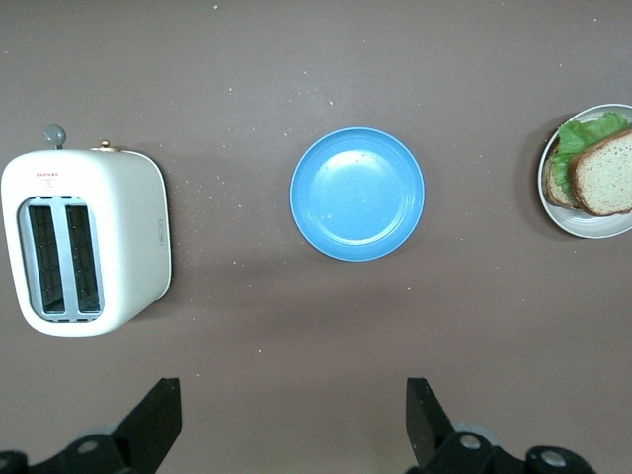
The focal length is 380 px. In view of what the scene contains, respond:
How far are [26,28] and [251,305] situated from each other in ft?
1.69

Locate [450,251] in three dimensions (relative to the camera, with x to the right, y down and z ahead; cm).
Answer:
(21.0, 1.6, 61.1)

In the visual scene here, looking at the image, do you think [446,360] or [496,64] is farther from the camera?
[446,360]

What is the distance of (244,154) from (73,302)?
0.30 metres

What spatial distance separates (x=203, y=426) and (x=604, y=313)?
2.323 feet

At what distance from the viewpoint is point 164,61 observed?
21.65 inches

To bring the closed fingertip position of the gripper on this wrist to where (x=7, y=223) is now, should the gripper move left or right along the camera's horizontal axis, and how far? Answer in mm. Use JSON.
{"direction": "left", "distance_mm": 342}

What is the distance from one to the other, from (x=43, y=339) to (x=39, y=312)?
229 millimetres

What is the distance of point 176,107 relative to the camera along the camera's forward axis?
562 mm

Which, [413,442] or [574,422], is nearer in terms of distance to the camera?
[413,442]

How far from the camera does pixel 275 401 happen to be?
2.146 ft

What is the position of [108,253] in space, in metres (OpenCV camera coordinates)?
(-0.243, 0.014, 0.437)

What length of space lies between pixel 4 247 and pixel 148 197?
0.28 meters

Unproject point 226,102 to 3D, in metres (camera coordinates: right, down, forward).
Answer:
(-0.137, -0.205, 0.562)

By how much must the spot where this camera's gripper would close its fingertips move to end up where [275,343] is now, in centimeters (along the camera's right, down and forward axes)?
(-6.4, 10.7, 47.1)

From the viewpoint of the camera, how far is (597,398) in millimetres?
662

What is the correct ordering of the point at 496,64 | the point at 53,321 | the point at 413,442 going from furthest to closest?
the point at 496,64 > the point at 53,321 > the point at 413,442

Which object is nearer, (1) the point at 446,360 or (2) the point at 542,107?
(2) the point at 542,107

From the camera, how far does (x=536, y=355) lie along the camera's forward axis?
646mm

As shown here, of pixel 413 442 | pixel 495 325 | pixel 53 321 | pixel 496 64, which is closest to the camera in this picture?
pixel 413 442

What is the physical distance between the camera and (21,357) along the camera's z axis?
632 millimetres

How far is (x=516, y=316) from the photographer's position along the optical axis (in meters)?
0.63

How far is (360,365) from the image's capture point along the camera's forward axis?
2.113 ft

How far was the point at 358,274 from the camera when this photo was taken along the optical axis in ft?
2.02

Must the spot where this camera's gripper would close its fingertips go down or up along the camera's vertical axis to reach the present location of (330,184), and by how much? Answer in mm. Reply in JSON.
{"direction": "up", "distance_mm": 148}

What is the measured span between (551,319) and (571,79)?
0.38 m

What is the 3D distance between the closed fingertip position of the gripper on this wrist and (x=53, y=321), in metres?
0.43
